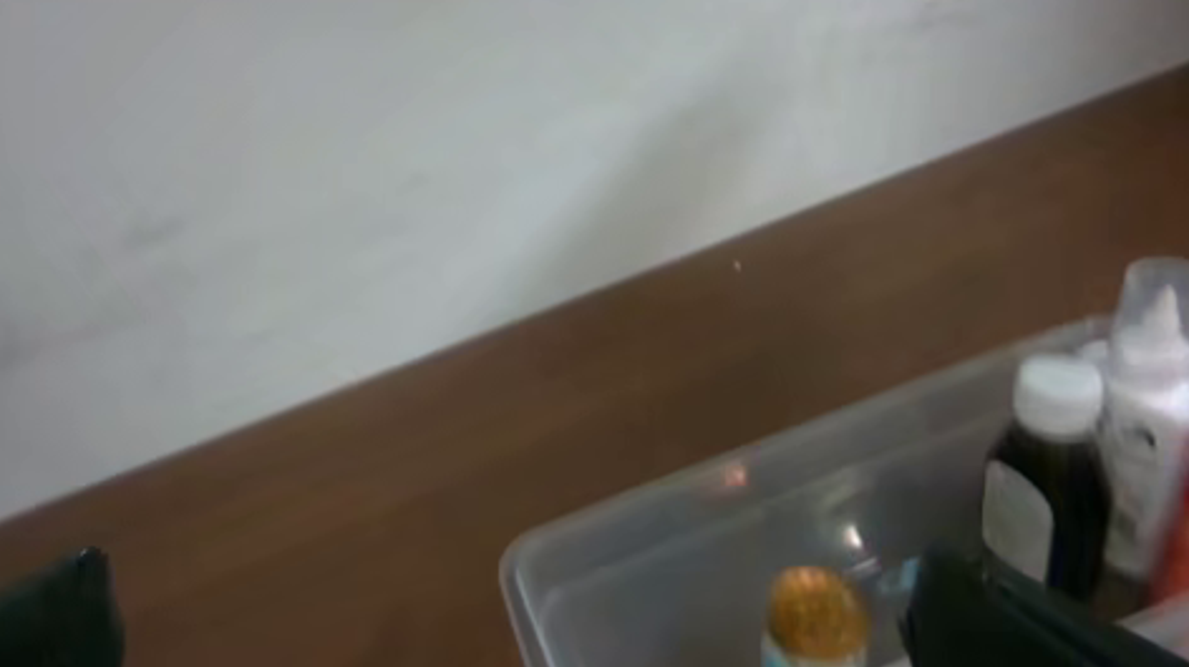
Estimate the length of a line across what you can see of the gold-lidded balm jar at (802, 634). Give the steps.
Real size ≈ 3.9 cm
Edges: (767, 634), (867, 634)
Size in the image = 867 - 767 = 100 px
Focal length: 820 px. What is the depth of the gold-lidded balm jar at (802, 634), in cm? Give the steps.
Distance = focal length · real size / size in the image = 820 · 3.9 / 100 = 32.0 cm
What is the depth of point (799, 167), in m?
0.72
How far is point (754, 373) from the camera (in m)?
0.56
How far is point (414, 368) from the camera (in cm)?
64.5
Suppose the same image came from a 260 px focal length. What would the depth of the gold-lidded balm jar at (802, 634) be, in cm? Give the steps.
Distance = focal length · real size / size in the image = 260 · 3.9 / 100 = 10.1 cm
